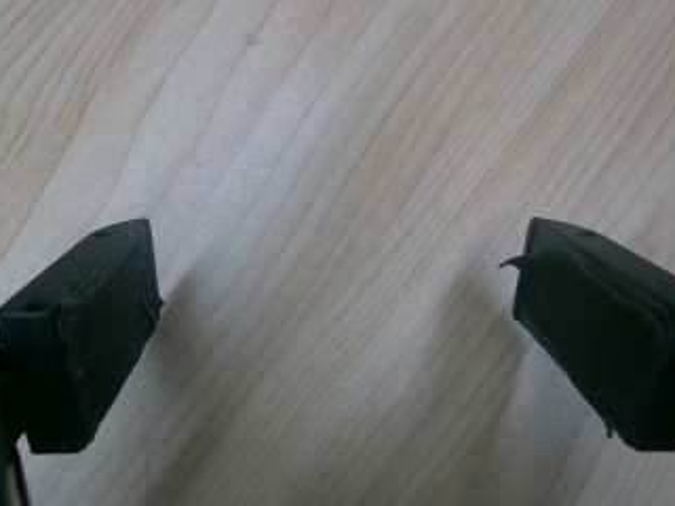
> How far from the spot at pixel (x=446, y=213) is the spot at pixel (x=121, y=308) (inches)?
Approximately 3.1 inches.
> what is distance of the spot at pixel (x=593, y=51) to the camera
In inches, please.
Approximately 5.4 inches.
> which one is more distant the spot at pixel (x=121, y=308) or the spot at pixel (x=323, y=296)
The spot at pixel (x=323, y=296).
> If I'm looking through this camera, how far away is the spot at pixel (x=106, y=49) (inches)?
Approximately 4.9 inches.
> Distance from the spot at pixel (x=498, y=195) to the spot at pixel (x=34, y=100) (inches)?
Approximately 5.0 inches.
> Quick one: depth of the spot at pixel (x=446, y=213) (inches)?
Approximately 4.6 inches.
